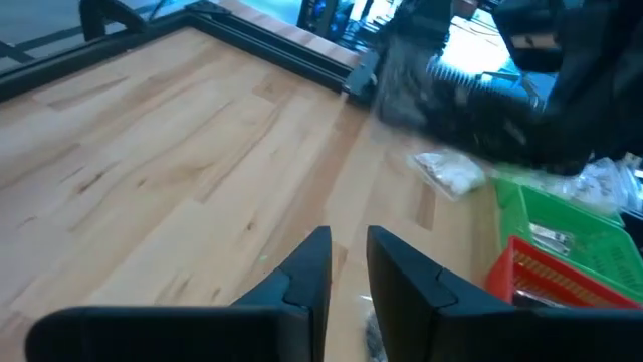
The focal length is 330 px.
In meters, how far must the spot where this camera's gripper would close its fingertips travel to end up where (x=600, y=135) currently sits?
0.131

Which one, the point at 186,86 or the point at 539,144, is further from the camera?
the point at 186,86

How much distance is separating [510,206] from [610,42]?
1.019ft

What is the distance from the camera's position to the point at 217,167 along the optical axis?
1.221 ft

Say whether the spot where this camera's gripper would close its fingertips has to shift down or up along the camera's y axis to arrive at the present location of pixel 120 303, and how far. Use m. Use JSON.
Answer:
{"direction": "down", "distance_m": 0.073}

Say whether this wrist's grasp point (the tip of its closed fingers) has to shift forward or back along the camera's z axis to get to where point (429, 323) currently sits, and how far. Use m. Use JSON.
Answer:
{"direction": "back", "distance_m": 0.051}

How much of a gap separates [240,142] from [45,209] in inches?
8.01

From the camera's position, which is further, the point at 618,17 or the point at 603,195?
the point at 603,195

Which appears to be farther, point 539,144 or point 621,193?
point 621,193

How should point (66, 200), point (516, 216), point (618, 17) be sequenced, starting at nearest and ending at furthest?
point (618, 17) → point (66, 200) → point (516, 216)

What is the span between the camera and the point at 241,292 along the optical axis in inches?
11.11

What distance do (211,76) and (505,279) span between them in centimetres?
46.5

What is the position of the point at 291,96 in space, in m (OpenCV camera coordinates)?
(-0.051, -0.140, 0.517)

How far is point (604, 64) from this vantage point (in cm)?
15.2

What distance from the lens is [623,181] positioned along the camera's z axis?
1.433 feet

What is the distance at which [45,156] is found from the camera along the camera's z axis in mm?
317

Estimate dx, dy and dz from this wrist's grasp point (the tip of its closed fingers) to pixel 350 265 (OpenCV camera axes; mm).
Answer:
(17, 64, 222)

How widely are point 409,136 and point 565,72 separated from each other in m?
0.373

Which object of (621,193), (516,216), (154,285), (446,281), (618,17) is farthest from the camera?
(621,193)

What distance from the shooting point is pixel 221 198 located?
34.4 cm

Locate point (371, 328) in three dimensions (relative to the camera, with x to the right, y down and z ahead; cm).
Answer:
(4.2, 12.9, 28.9)

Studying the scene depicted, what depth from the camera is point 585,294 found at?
1.122 feet

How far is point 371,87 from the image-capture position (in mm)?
557

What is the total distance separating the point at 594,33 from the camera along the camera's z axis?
0.502 feet

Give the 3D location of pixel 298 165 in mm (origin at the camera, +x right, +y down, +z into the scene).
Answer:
(-31, -23, 412)

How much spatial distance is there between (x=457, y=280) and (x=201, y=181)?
32.7 centimetres

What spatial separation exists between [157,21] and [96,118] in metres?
0.237
